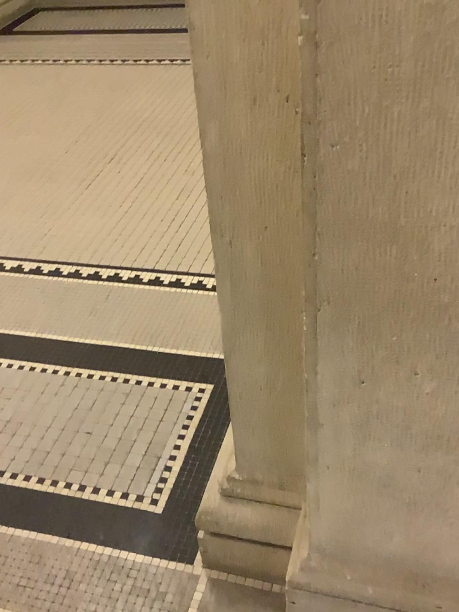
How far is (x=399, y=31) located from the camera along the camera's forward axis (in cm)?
76

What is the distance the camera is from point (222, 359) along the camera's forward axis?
145 centimetres

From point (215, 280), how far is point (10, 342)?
4.33 feet

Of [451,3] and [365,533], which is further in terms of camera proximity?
[365,533]

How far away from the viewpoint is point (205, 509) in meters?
1.54

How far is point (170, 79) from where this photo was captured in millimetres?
4341

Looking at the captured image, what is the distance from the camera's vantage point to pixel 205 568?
5.28 feet

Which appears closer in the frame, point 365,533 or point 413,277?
point 413,277

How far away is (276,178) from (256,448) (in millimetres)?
585

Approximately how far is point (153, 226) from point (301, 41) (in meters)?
2.15

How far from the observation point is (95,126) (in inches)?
150

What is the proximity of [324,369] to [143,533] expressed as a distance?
869 millimetres

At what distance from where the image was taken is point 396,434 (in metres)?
1.11

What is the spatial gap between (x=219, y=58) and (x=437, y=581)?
3.09 ft

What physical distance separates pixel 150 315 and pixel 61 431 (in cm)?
56

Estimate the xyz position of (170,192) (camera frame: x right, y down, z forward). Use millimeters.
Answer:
(-253, -491, 3142)

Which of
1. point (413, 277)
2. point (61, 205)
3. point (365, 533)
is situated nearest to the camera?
point (413, 277)

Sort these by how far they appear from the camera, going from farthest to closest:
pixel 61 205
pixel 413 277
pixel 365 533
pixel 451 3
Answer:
pixel 61 205
pixel 365 533
pixel 413 277
pixel 451 3

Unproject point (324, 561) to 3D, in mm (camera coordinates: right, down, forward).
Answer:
(175, 470, 1333)

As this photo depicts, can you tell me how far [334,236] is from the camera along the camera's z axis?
0.93m

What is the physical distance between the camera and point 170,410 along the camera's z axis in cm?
206

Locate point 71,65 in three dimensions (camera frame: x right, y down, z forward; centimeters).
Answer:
(-103, -157, 476)
